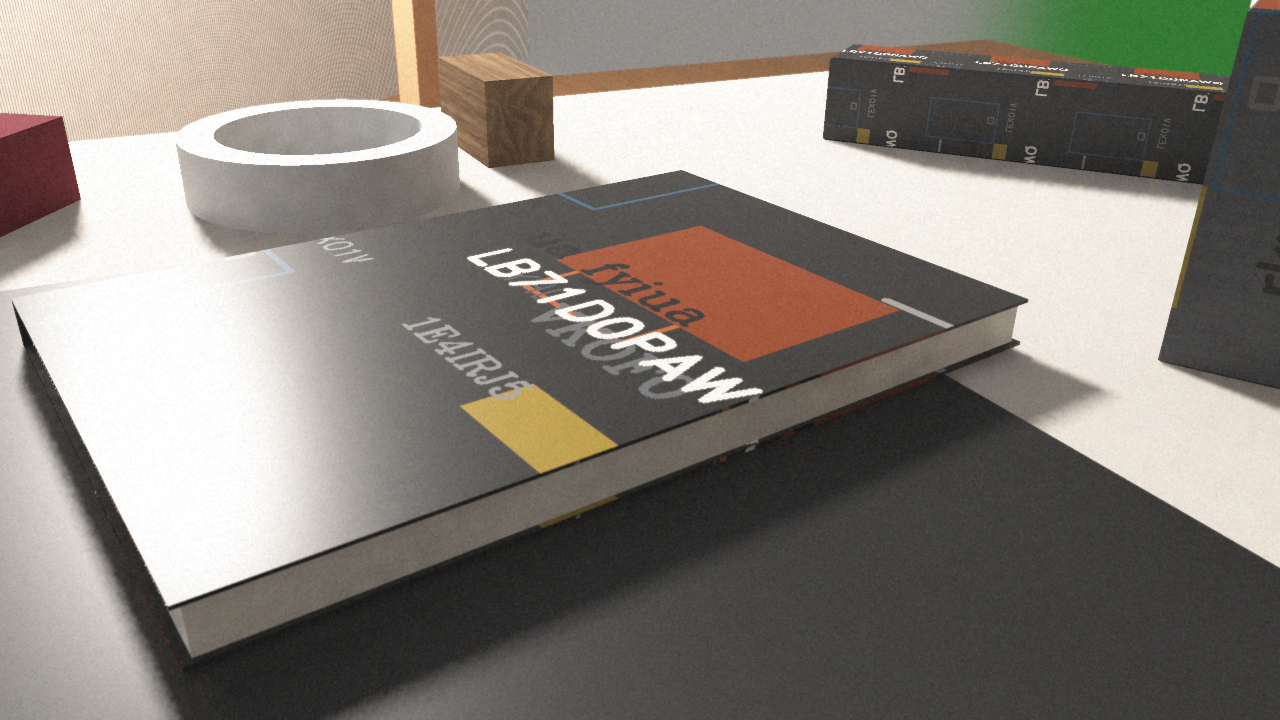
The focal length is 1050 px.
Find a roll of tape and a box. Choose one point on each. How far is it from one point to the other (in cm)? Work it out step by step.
Roll of tape: pixel (322, 179), depth ≈ 35.7 cm
Box: pixel (1026, 110), depth ≈ 45.2 cm
Offset in the image plane ≈ 27.7 cm
Depth offset = 45.2 - 35.7 = 9.5 cm
Distance = √(offset in the image plane² + depth offset²) = √(27.7² + 9.5²) = 29.3 cm
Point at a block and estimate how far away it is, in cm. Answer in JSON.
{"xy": [498, 108], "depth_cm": 43.2}
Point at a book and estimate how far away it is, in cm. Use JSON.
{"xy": [465, 384], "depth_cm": 23.1}
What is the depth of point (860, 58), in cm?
47.6
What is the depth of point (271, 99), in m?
3.76
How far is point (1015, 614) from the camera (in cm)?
18.5
